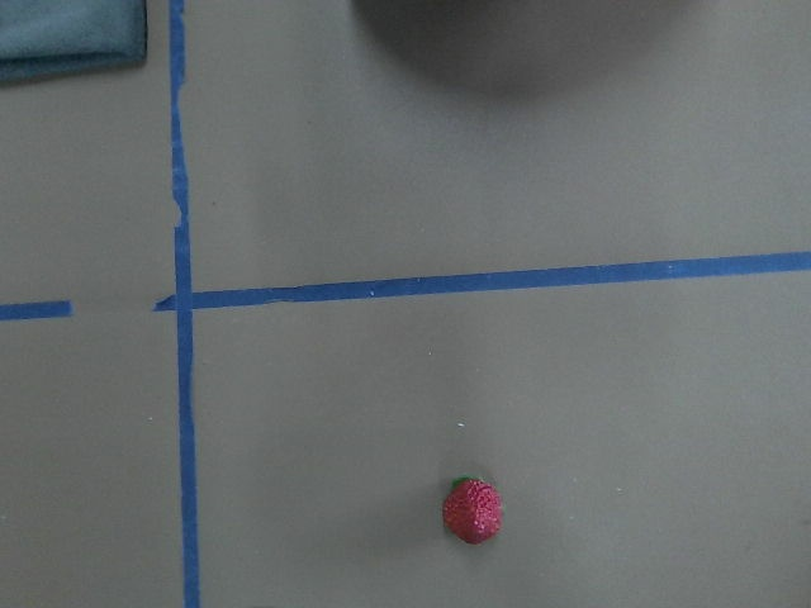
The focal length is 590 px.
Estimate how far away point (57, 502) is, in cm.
34.9
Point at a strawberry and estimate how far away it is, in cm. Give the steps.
Pixel: (472, 509)
Opposite edges: (447, 497), (500, 524)
Size in the image = √((500 − 447)² + (524 − 497)²) = 59 px
Real size ≈ 3.0 cm
Distance from the camera = focal length × real size / size in the image = 590 × 3.0 / 59 = 30.0 cm
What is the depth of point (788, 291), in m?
0.312
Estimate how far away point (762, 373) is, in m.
0.312
